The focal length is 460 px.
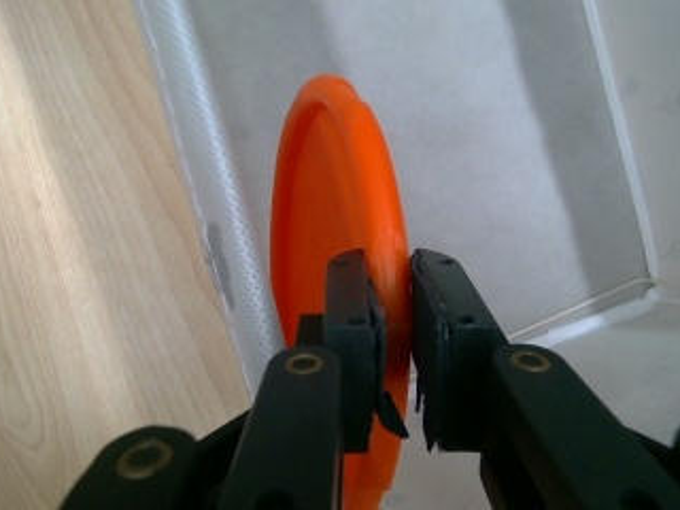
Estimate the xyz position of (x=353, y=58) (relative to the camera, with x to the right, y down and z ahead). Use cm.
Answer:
(0.9, -12.3, 28.8)

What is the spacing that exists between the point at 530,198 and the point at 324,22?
176 millimetres

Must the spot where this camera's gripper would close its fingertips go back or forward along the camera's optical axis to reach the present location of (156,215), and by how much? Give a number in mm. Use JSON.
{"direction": "forward", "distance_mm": 156}

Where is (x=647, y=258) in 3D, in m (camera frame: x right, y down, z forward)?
(0.219, 0.002, 0.322)

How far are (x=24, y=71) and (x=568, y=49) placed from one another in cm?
33.7

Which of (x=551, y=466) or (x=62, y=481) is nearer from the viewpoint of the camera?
(x=551, y=466)

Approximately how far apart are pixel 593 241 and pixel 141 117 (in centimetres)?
30.3

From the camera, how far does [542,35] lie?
30.8 centimetres

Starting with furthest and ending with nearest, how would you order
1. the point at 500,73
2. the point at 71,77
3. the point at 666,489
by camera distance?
the point at 500,73
the point at 71,77
the point at 666,489

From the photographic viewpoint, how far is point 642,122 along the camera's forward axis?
0.998ft

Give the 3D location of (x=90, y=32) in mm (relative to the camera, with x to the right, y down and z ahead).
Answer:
(-140, -125, 261)

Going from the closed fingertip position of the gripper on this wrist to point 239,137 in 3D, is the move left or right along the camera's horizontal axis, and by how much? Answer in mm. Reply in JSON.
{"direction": "left", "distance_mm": 72}

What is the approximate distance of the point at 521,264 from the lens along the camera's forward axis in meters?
0.309

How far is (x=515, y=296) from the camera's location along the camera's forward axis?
0.308m

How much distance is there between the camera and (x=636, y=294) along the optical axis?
1.055 feet

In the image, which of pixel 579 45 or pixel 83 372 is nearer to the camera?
pixel 83 372

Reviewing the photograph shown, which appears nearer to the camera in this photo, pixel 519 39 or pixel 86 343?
pixel 86 343

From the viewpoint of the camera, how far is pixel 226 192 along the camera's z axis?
0.280 feet

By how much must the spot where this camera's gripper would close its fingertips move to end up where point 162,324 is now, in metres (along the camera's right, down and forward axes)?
(-0.114, 0.034, 0.157)

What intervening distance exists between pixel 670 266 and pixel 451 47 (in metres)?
0.212

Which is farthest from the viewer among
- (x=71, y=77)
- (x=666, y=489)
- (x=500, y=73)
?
(x=500, y=73)

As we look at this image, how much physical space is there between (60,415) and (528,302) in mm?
294

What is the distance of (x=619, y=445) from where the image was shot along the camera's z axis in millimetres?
53

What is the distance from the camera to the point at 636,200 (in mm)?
320

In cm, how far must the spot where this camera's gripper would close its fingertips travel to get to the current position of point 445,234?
19.7

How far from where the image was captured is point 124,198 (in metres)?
0.265

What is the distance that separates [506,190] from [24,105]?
292mm
